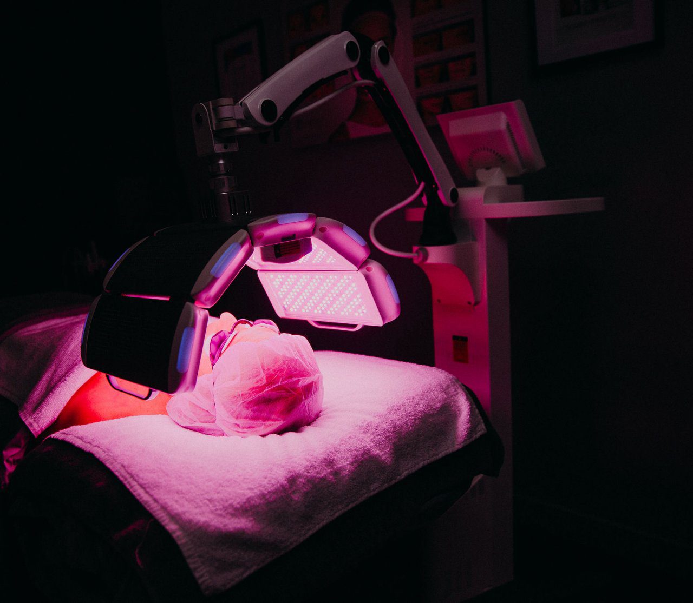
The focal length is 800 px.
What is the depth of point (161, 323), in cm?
124.5
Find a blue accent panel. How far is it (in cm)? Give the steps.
Location: (185, 349)
Endpoints: (180, 372), (190, 326)
Apparent size = √((190 - 180)² + (372 - 326)²) = 47 px
Actual size ≈ 7.0 cm
Distance = focal length × actual size / apparent size = 800 × 7.0 / 47 = 119.1 cm
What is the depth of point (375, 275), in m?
1.56
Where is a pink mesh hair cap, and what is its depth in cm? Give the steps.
Location: (266, 385)
Endpoints: (215, 405), (317, 368)
Apparent size = √((317 - 215)² + (405 - 368)²) = 109 px
Actual size ≈ 20.6 cm
Distance = focal length × actual size / apparent size = 800 × 20.6 / 109 = 151.2 cm
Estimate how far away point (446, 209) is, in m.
1.70
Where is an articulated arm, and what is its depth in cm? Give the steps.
Location: (311, 78)
Endpoints: (197, 104), (457, 190)
Apparent size = √((457 - 197)² + (190 - 104)²) = 274 px
Actual size ≈ 50.4 cm
Distance = focal length × actual size / apparent size = 800 × 50.4 / 274 = 147.2 cm
